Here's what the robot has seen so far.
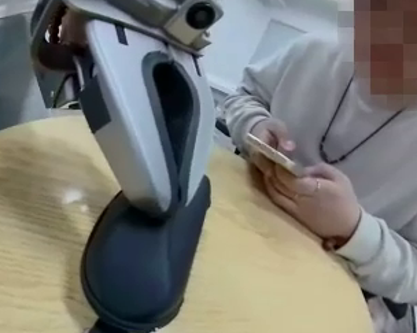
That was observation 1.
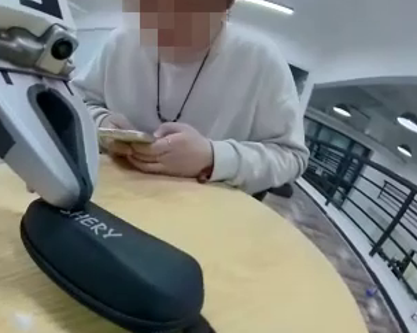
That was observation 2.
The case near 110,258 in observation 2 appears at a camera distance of 9.2 centimeters.
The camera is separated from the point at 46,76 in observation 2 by 13.7 centimeters.
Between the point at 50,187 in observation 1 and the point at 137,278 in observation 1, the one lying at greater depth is the point at 50,187 in observation 1.
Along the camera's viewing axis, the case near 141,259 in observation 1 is 9.3 centimeters out.
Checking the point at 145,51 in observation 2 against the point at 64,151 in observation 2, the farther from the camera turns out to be the point at 145,51 in observation 2.
